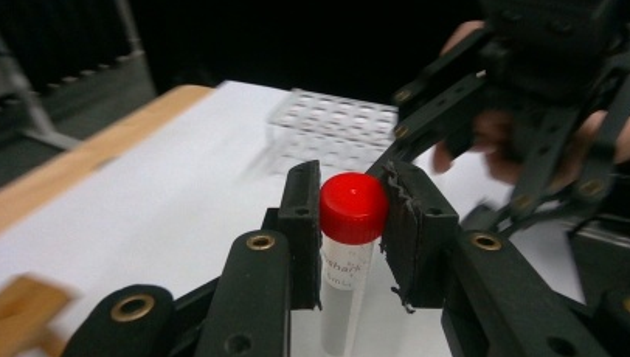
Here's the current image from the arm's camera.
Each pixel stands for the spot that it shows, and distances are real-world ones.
What's the straight distance from the spot at pixel column 384, row 287 over to the spot at pixel column 565, row 114? Roughly is fine. Tell me briefly. roughly 0.19 m
which is nearer, the spot at pixel column 379, row 255 or the spot at pixel column 50, row 65
Answer in a sentence. The spot at pixel column 379, row 255 is closer.
Measure how far the spot at pixel column 17, row 301 and the spot at pixel column 225, row 42 are from each other. Roughly is fine. Tell me briefly. Roughly 1.25 m in a straight line.
Would the spot at pixel column 17, row 301 be farther from the viewpoint than the spot at pixel column 318, row 326? Return a boolean. False
What's the z-distance of the spot at pixel column 565, row 114 from the camera? Roughly is fine. Answer in a sentence. Its depth is about 0.14 m.
Taking 1.9 m as the threshold, is the spot at pixel column 225, row 42 beyond it from the camera? Return a boolean. False
How far is the spot at pixel column 50, row 65 to the spot at pixel column 379, row 255? Roughly is fine. Answer in a sentence. It comes to 2.32 m.
